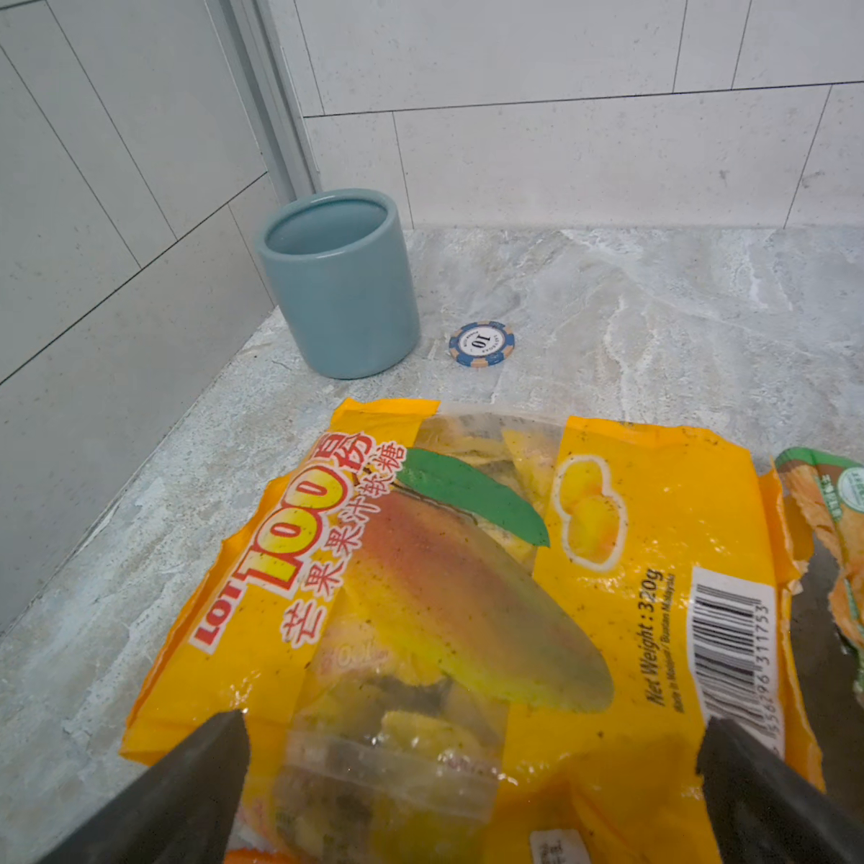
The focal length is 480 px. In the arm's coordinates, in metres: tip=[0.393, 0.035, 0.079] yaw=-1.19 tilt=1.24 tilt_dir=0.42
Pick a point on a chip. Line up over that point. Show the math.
Chip: at (481, 343)
Spot straight below the gripper: (476, 760)
Gap right in the image ~ 0.002 m
Gap up in the image ~ 0.223 m
Image right, in the arm's axes = (cos(yaw), sin(yaw)) = (cos(-1.19), sin(-1.19)) = (0.372, -0.928)
Image up, in the arm's axes = (-sin(yaw), cos(yaw)) = (0.928, 0.372)
Move = gap right * image right + gap up * image up = 0.002 * (0.372, -0.928) + 0.223 * (0.928, 0.372) = (0.208, 0.081) m
New position = tip + move = (0.393, 0.035) + (0.208, 0.081) = (0.601, 0.116) m
Length of the move = sqrt(0.208**2 + 0.081**2) = 0.223 m
Lined up before the move (within 0.02 m)? 0.223 >= 0.02, so no
